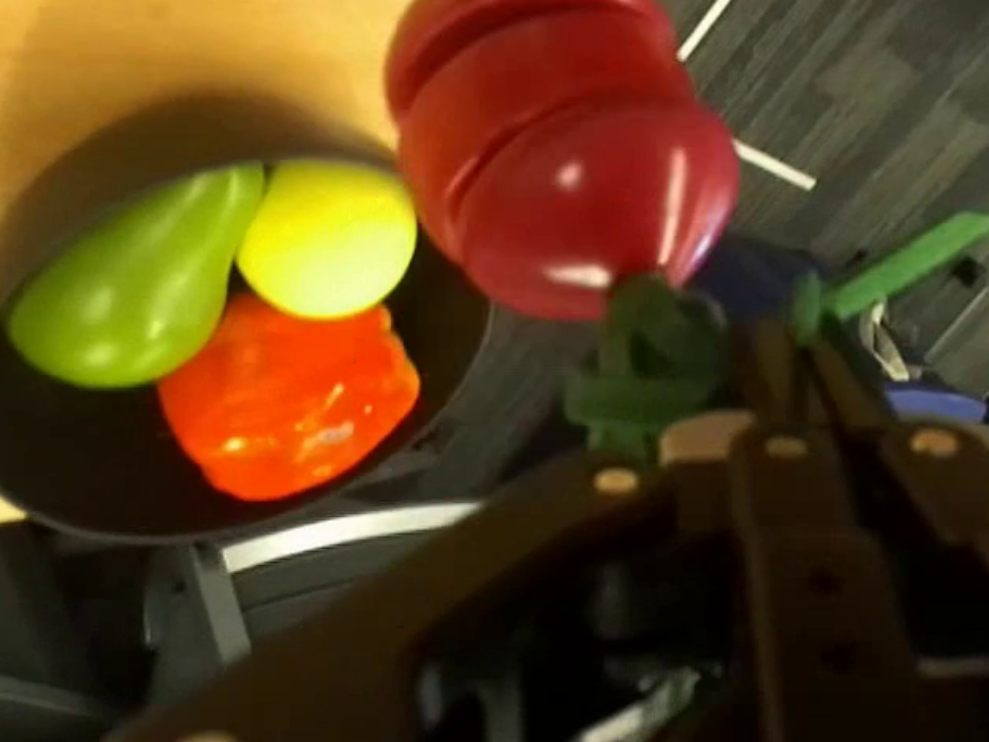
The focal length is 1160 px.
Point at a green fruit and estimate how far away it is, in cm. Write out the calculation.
Pixel: (117, 309)
Opposite edges: (34, 365), (250, 221)
Span in the image = √((250 - 34)² + (365 - 221)²) = 260 px
Actual span ≈ 7.6 cm
Depth = focal length · actual span / span in the image = 1160 · 7.6 / 260 = 33.9 cm
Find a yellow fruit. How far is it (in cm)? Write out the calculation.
Pixel: (328, 241)
Opposite edges: (299, 315), (359, 165)
Span in the image = √((359 - 299)² + (315 - 165)²) = 162 px
Actual span ≈ 5.3 cm
Depth = focal length · actual span / span in the image = 1160 · 5.3 / 162 = 38.0 cm
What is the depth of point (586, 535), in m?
0.11
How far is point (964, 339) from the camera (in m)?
2.73
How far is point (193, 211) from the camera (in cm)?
33.3
